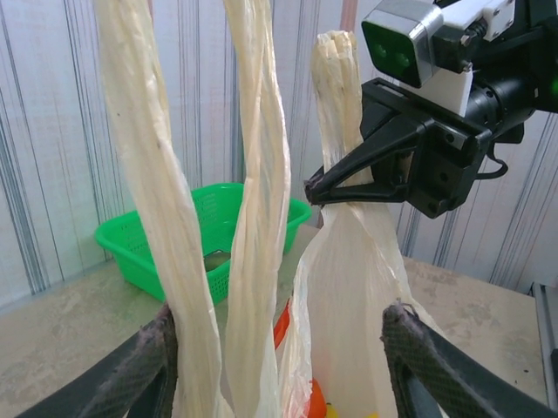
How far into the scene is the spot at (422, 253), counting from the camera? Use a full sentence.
Relative to the camera, the spot at (422, 253) sits at a depth of 79.1 cm.

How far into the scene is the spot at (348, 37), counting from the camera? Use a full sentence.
Relative to the camera, the spot at (348, 37) sits at a depth of 18.8 cm.

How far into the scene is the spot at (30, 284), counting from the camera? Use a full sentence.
Relative to the camera, the spot at (30, 284) sits at a depth of 57.8 cm.

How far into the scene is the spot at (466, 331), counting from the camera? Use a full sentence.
Relative to the camera, the spot at (466, 331) sits at a depth of 54.0 cm.

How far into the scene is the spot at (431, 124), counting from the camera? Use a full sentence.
Relative to the camera, the spot at (431, 124) sits at a depth of 21.4 cm.

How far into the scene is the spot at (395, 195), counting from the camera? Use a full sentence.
Relative to the camera, the spot at (395, 195) sits at a depth of 24.3 cm.

